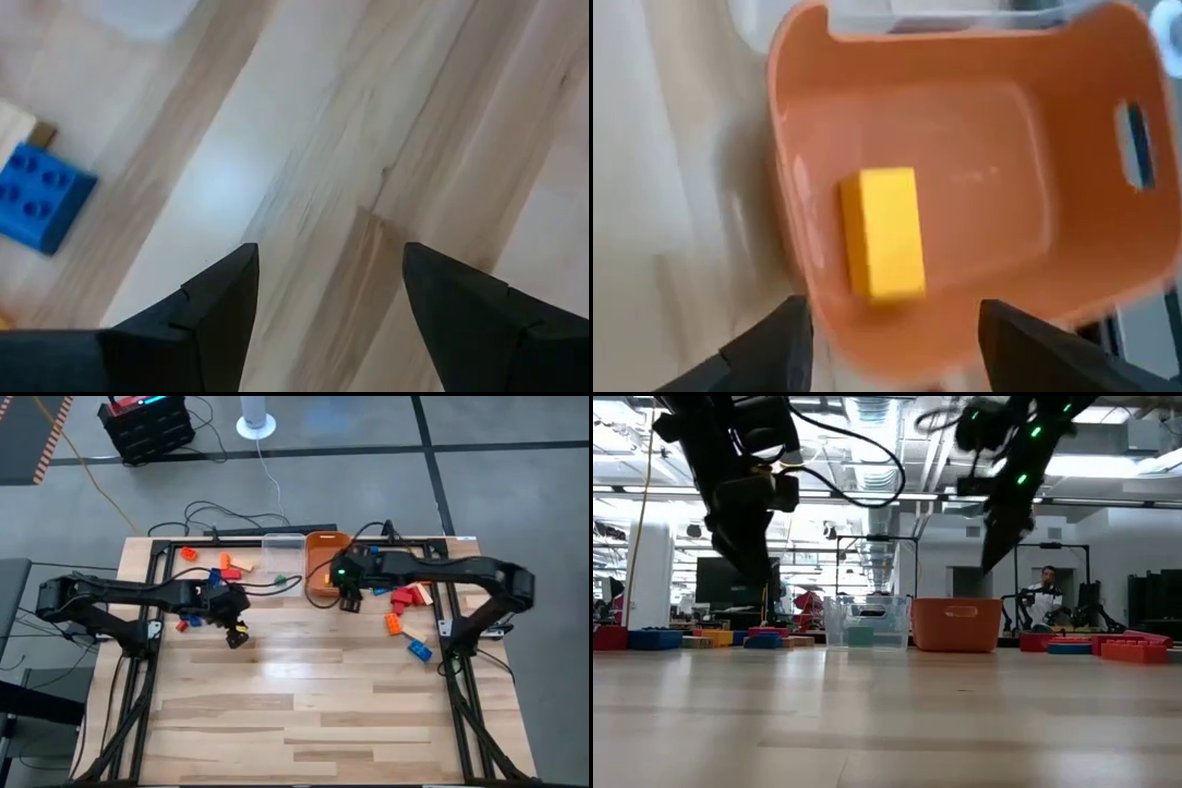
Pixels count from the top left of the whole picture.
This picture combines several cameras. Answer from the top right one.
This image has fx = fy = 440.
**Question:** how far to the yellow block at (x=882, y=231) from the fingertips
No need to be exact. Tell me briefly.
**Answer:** About 113 millimetres from the yellow block at (x=882, y=231).

